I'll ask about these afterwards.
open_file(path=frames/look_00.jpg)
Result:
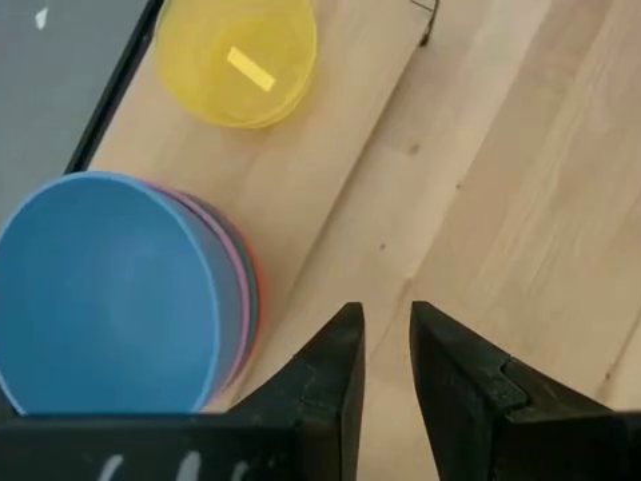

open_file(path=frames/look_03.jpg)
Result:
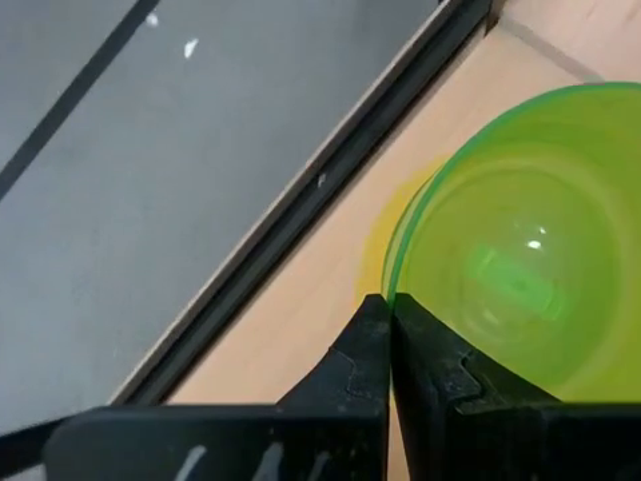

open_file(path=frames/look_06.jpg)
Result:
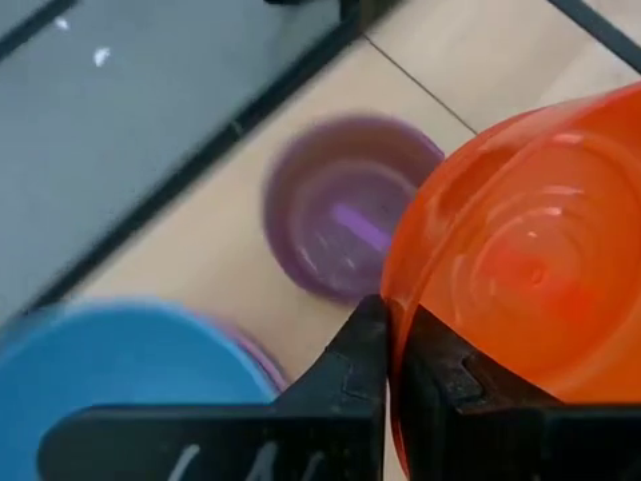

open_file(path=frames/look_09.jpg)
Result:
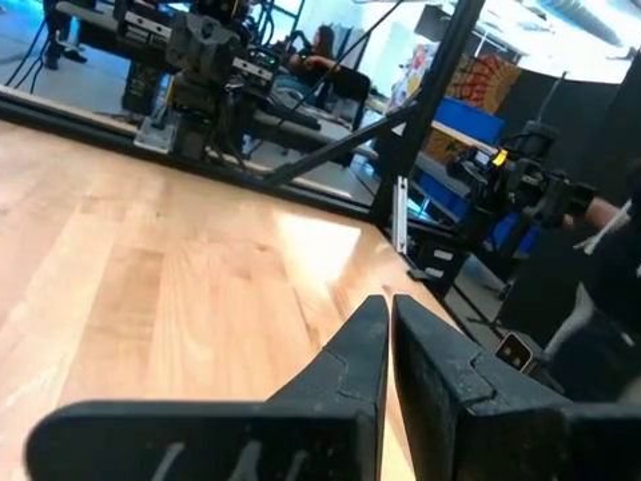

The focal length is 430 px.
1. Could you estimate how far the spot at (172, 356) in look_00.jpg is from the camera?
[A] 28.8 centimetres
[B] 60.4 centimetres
[A] 28.8 centimetres
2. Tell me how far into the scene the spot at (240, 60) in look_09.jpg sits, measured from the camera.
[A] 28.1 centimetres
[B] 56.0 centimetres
[B] 56.0 centimetres
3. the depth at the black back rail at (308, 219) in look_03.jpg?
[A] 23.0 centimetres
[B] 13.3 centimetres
[A] 23.0 centimetres
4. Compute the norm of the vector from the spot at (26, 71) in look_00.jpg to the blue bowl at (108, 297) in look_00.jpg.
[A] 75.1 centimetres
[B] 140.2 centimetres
[B] 140.2 centimetres
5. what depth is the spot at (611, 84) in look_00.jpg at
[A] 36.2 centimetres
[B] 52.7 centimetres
[A] 36.2 centimetres
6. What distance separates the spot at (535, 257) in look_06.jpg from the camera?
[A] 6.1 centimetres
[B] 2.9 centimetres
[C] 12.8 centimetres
[C] 12.8 centimetres
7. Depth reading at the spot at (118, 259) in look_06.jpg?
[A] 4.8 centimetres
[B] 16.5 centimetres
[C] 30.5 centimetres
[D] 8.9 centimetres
[C] 30.5 centimetres
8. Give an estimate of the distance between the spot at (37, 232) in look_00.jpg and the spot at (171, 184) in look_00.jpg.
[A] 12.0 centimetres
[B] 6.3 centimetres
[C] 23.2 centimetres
[A] 12.0 centimetres
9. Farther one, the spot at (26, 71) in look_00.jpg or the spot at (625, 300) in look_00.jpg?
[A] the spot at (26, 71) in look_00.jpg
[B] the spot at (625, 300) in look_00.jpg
[A] the spot at (26, 71) in look_00.jpg
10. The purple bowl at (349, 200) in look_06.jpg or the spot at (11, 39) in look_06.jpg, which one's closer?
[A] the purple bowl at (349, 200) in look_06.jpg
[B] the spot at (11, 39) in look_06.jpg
[A] the purple bowl at (349, 200) in look_06.jpg
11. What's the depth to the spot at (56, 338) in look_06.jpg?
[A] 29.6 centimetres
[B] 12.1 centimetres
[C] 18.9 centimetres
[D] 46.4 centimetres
[C] 18.9 centimetres
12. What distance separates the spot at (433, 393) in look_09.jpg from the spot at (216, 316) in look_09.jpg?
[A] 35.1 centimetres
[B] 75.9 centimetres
[A] 35.1 centimetres
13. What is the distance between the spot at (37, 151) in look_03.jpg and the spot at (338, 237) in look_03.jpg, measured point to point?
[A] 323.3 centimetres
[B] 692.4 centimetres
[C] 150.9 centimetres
[C] 150.9 centimetres
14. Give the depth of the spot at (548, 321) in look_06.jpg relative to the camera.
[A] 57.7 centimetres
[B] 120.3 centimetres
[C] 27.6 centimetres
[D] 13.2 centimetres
[D] 13.2 centimetres
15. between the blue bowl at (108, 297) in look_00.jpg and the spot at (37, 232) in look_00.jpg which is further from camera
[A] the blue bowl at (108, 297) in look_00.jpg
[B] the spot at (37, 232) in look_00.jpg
[A] the blue bowl at (108, 297) in look_00.jpg
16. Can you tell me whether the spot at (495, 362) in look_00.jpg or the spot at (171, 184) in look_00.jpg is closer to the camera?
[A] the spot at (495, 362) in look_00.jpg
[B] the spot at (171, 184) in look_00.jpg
[A] the spot at (495, 362) in look_00.jpg
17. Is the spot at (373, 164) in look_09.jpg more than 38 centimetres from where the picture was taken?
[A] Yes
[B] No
[A] Yes
